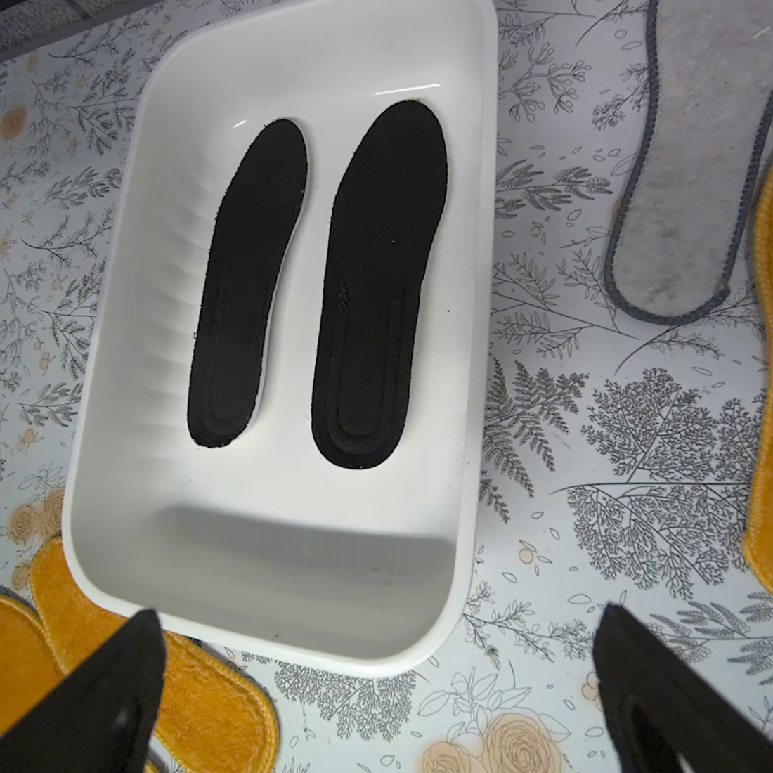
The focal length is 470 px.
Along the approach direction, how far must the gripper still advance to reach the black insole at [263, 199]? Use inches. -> I'd say 11.9 in.
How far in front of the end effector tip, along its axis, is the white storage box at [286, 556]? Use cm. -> About 15.9 cm.
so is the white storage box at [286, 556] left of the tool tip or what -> yes
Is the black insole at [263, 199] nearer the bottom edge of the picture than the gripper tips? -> No.
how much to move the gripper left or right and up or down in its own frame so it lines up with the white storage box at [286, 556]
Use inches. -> The gripper should go 2.3 in to the left and 6.0 in down.
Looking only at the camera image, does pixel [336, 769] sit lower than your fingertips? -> Yes.
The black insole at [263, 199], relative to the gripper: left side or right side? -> I'd say left.
